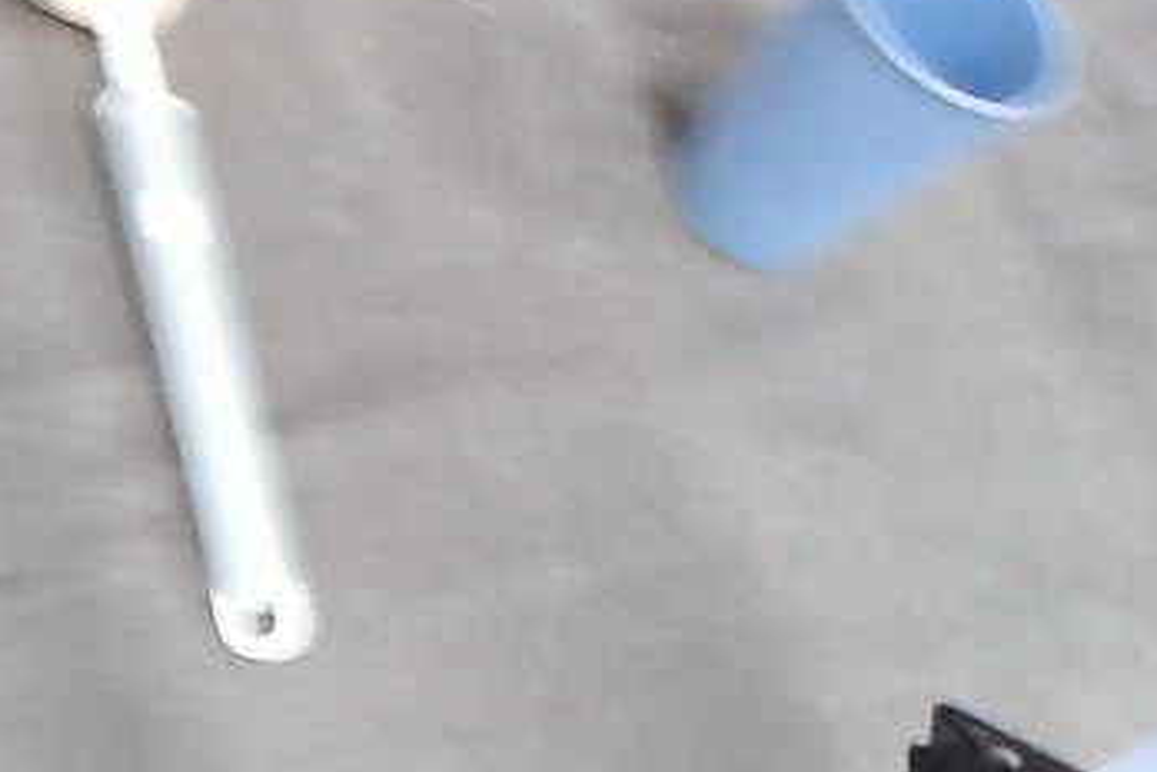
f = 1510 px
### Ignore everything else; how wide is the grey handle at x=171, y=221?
about 2.7 cm

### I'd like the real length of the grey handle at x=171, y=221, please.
about 16.3 cm

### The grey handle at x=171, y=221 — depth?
about 40.6 cm

